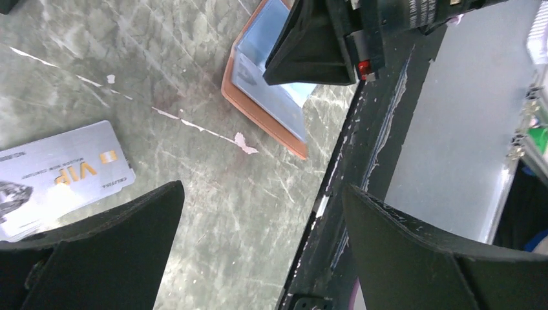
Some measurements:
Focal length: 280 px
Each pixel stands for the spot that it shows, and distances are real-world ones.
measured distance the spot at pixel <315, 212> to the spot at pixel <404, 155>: 18.4 centimeters
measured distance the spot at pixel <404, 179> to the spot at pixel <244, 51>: 32.6 centimeters
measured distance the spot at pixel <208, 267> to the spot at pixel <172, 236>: 17.6 centimeters
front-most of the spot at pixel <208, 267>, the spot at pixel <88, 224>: the spot at pixel <88, 224>
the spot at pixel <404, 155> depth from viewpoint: 43.6 centimeters
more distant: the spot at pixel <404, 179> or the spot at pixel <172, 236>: the spot at pixel <404, 179>
